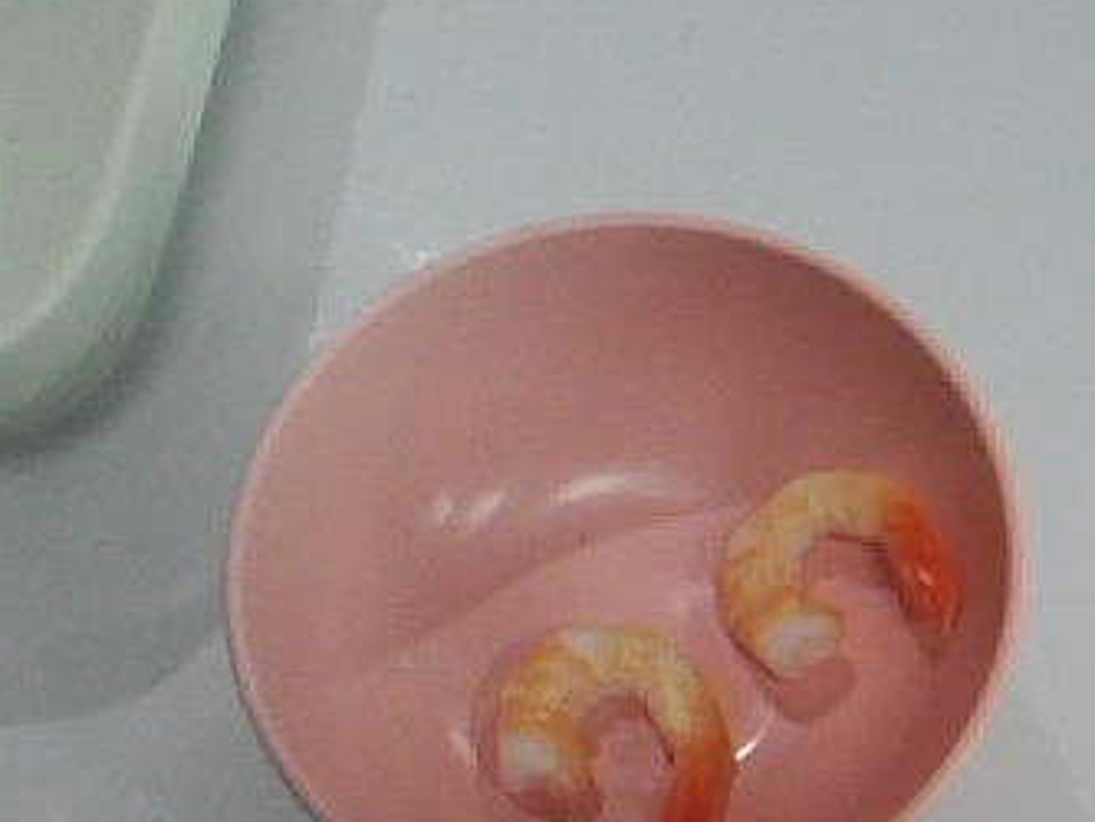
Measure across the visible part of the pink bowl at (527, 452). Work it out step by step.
Physical size ≈ 13.3 cm
Edges: (228, 578), (1014, 578)
Size in pixels = 1014 − 228 = 786 px
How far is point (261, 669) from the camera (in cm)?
26.8
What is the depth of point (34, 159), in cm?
30.6
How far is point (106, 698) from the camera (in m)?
0.329
